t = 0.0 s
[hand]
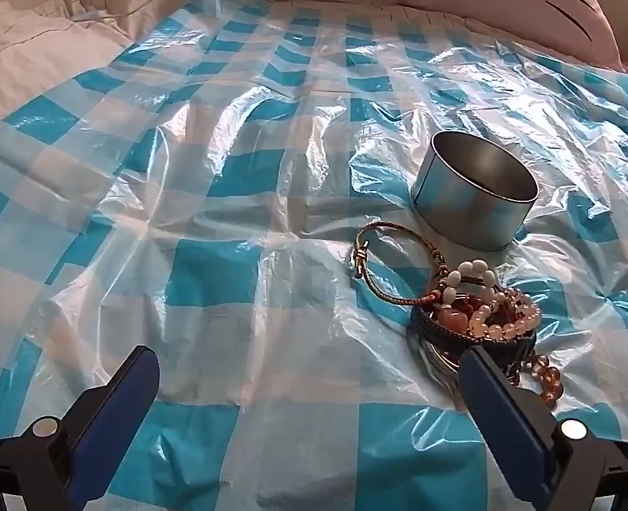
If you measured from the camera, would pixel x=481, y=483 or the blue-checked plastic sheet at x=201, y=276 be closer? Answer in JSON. {"answer": "pixel x=481, y=483"}
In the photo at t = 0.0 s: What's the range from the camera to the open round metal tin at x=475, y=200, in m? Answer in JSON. {"answer_m": 0.242}
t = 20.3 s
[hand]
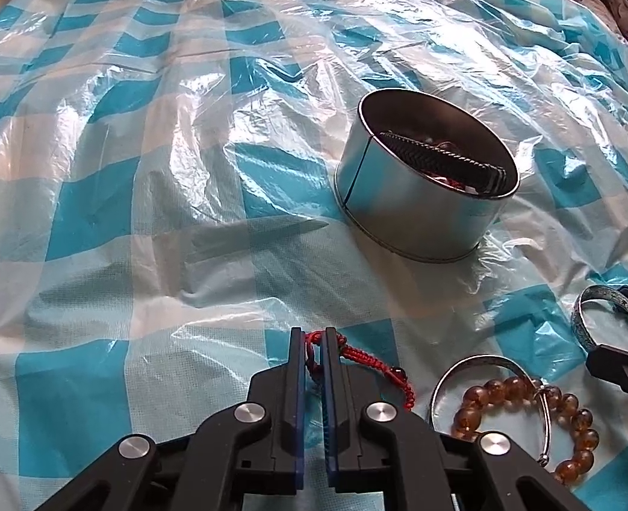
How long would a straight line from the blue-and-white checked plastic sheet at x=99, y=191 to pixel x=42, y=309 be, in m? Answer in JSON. {"answer_m": 0.073}
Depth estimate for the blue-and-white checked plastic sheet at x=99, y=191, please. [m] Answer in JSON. {"answer_m": 0.176}
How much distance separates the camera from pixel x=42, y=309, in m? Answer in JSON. {"answer_m": 0.134}
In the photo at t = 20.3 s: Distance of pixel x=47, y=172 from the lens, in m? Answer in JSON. {"answer_m": 0.177}
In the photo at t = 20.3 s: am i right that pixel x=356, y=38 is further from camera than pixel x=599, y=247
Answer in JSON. {"answer": true}
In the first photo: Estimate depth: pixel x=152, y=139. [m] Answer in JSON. {"answer_m": 0.286}
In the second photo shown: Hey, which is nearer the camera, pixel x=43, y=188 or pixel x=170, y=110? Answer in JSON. {"answer": "pixel x=43, y=188"}
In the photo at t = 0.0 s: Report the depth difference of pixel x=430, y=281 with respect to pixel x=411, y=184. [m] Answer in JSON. {"answer_m": -0.077}
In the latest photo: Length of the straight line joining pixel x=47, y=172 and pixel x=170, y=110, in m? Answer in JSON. {"answer_m": 0.087}
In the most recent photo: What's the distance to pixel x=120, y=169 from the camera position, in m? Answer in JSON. {"answer_m": 0.180}
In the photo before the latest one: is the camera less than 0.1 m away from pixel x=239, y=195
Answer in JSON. {"answer": false}
